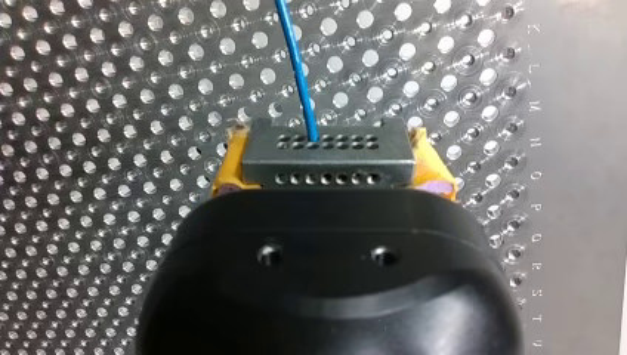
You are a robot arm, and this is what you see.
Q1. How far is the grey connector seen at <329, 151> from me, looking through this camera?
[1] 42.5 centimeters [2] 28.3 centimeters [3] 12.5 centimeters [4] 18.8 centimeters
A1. [3] 12.5 centimeters

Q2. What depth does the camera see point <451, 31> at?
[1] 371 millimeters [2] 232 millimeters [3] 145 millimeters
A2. [2] 232 millimeters

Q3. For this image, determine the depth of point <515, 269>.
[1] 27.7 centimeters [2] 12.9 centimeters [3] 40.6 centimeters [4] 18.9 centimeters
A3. [1] 27.7 centimeters

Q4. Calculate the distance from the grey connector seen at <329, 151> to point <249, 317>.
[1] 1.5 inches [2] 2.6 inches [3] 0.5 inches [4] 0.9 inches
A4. [2] 2.6 inches

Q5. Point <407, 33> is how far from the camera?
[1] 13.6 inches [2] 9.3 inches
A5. [2] 9.3 inches

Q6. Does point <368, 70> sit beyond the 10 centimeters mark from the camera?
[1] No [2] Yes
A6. [2] Yes

